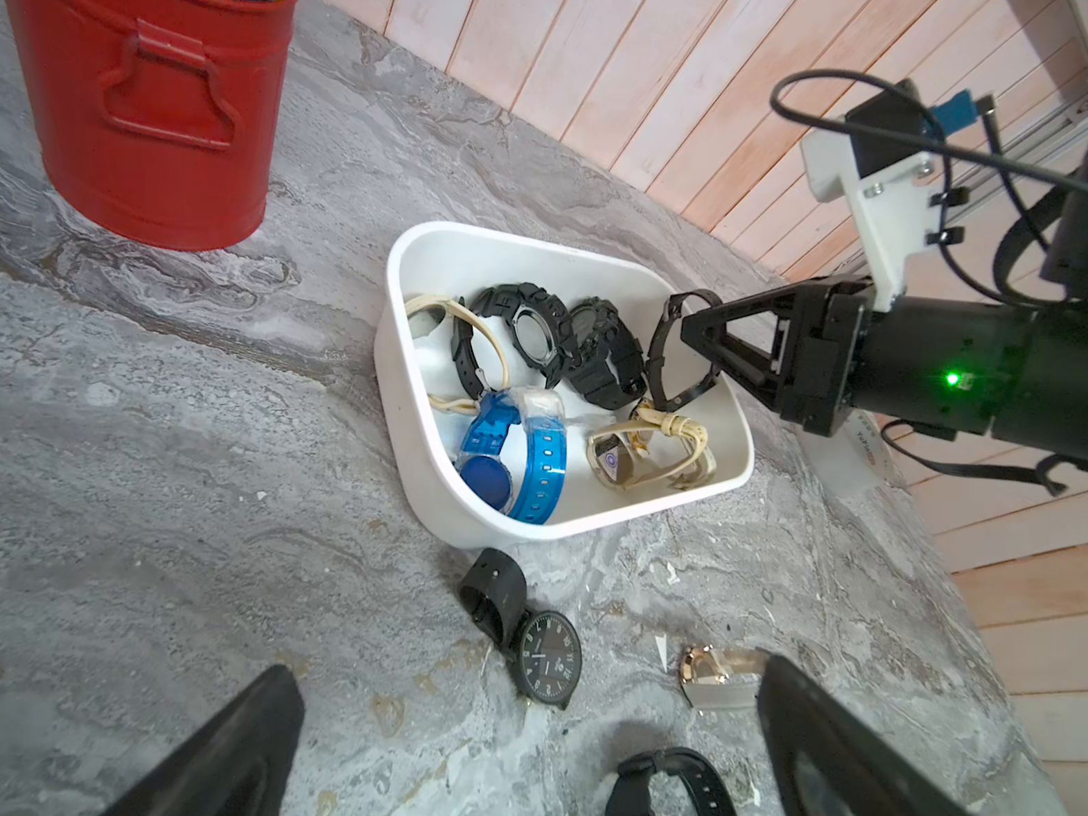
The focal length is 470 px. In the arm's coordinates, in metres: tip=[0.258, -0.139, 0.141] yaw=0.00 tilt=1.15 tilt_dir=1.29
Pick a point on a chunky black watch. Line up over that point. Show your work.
Chunky black watch: pixel (530, 337)
Going straight down, the gripper lands at: (359, 720)
Gap right in the picture: about 0.062 m
Gap up in the picture: about 0.201 m
Picture right, in the arm's axes = (cos(yaw), sin(yaw)) = (cos(0.00), sin(0.00)) = (1.000, 0.000)
Picture up, in the arm's axes = (-sin(yaw), cos(yaw)) = (0.000, 1.000)
Move = gap right * picture right + gap up * picture up = 0.062 * (1.000, 0.000) + 0.201 * (0.000, 1.000) = (0.062, 0.201) m
Target = tip + move = (0.258, -0.139) + (0.062, 0.201) = (0.320, 0.062) m
Distance to move = sqrt(0.062^2 + 0.201^2) = 0.210 m
Lined up before the move (within 0.02 m)? 0.210 >= 0.02, so no
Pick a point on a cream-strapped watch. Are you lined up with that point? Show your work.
Cream-strapped watch: pixel (463, 312)
Going straight down, the gripper lands at: (359, 720)
Gap right in the picture: about 0.009 m
Gap up in the picture: about 0.181 m
Picture right, in the arm's axes = (cos(yaw), sin(yaw)) = (cos(0.00), sin(0.00)) = (1.000, 0.000)
Picture up, in the arm's axes = (-sin(yaw), cos(yaw)) = (0.000, 1.000)
Move = gap right * picture right + gap up * picture up = 0.009 * (1.000, 0.000) + 0.181 * (0.000, 1.000) = (0.009, 0.181) m
Target = tip + move = (0.258, -0.139) + (0.009, 0.181) = (0.267, 0.042) m
Distance to move = sqrt(0.009^2 + 0.181^2) = 0.181 m
Lined up (within 0.02 m)? 0.181 >= 0.02, so no
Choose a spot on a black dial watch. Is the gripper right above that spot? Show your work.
Black dial watch: pixel (545, 657)
Going straight down, the gripper lands at: (359, 720)
Gap right in the picture: about 0.082 m
Gap up in the picture: about 0.027 m
Picture right, in the arm's axes = (cos(yaw), sin(yaw)) = (cos(0.00), sin(0.00)) = (1.000, 0.000)
Picture up, in the arm's axes = (-sin(yaw), cos(yaw)) = (0.000, 1.000)
Move = gap right * picture right + gap up * picture up = 0.082 * (1.000, 0.000) + 0.027 * (0.000, 1.000) = (0.082, 0.027) m
Target = tip + move = (0.258, -0.139) + (0.082, 0.027) = (0.340, -0.112) m
Distance to move = sqrt(0.082^2 + 0.027^2) = 0.086 m
Lined up (within 0.02 m)? 0.086 >= 0.02, so no
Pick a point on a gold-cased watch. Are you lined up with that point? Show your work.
Gold-cased watch: pixel (648, 451)
Going straight down, the gripper lands at: (359, 720)
Gap right in the picture: about 0.156 m
Gap up in the picture: about 0.149 m
Picture right, in the arm's axes = (cos(yaw), sin(yaw)) = (cos(0.00), sin(0.00)) = (1.000, 0.000)
Picture up, in the arm's axes = (-sin(yaw), cos(yaw)) = (0.000, 1.000)
Move = gap right * picture right + gap up * picture up = 0.156 * (1.000, 0.000) + 0.149 * (0.000, 1.000) = (0.156, 0.149) m
Target = tip + move = (0.258, -0.139) + (0.156, 0.149) = (0.414, 0.010) m
Distance to move = sqrt(0.156^2 + 0.149^2) = 0.216 m
Lined up (within 0.02 m)? 0.216 >= 0.02, so no
